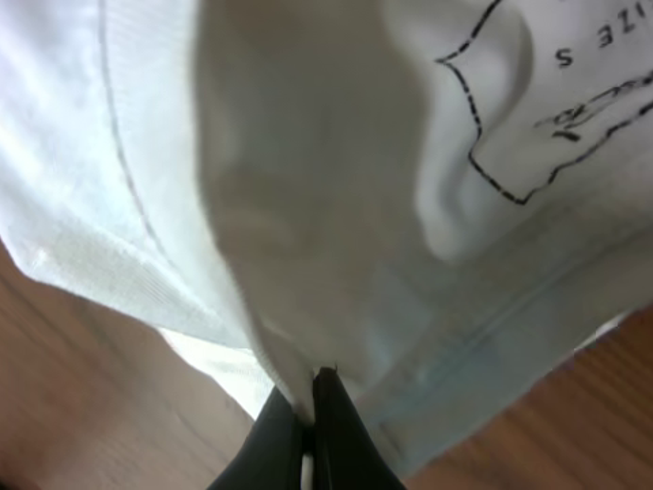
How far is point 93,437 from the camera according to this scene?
210 mm

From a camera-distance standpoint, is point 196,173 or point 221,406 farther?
point 221,406

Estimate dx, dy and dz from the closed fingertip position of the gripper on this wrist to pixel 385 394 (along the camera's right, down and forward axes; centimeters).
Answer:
(2.4, 1.5, 5.4)

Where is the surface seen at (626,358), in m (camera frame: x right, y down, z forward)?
(0.092, 0.035, 0.138)

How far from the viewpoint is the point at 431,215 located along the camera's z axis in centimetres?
13.1

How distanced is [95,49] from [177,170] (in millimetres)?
41

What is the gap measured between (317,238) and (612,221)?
82mm

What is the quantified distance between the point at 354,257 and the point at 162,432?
129 millimetres

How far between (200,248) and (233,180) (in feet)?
0.078

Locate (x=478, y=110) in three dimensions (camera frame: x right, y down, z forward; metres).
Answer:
(0.040, -0.035, 0.117)

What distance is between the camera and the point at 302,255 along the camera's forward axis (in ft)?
0.459

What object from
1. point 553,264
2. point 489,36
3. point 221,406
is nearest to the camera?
point 489,36

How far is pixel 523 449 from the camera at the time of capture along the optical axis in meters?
0.156

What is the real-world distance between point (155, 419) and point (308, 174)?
138mm

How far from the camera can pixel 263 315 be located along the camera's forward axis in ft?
0.453

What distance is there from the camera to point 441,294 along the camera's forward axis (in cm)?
13.9

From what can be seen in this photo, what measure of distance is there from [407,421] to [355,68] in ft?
0.374

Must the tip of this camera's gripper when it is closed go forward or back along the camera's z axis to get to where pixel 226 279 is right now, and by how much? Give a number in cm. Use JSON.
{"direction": "forward", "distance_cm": 4.2}

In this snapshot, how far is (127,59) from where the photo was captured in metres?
0.124

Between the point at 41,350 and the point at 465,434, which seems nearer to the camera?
the point at 465,434

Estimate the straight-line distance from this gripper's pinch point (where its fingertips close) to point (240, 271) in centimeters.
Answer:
5.4

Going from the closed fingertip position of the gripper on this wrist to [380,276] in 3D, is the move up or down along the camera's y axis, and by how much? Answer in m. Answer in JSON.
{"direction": "up", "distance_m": 0.024}

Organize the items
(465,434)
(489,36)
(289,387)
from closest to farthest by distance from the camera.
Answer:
(289,387), (489,36), (465,434)

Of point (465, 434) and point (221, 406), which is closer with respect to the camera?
point (465, 434)

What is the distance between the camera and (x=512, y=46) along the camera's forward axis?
109 millimetres

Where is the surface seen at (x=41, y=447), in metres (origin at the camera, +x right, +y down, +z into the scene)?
(-0.149, 0.106, 0.223)

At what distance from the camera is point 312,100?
12.5 centimetres
